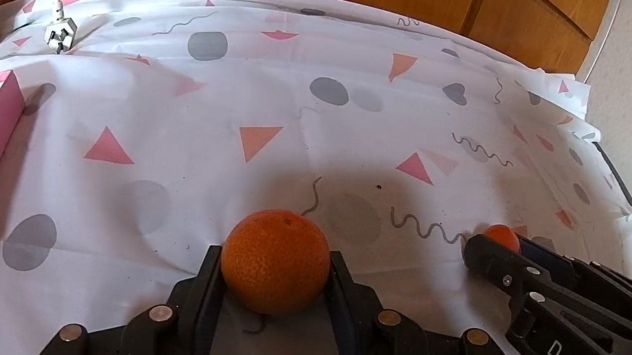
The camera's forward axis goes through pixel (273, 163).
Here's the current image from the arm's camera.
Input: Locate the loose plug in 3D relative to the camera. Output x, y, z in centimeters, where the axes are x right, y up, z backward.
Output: (-19.9, 13.4, -21.4)
